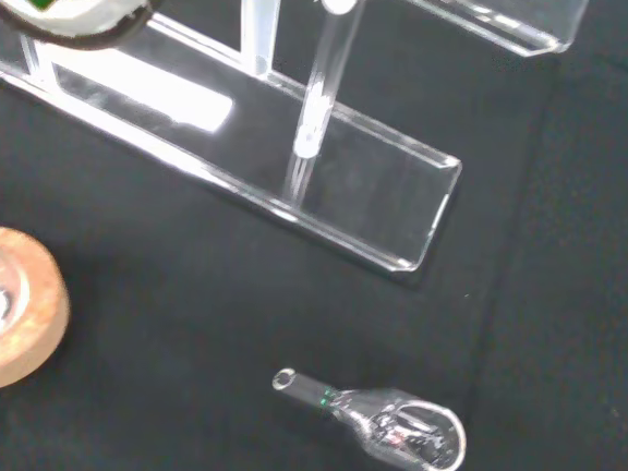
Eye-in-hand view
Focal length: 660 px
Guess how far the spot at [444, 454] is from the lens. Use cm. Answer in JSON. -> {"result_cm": 36.2}
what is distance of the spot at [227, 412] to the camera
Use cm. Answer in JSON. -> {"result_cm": 36.0}
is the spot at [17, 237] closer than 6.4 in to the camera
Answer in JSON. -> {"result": false}
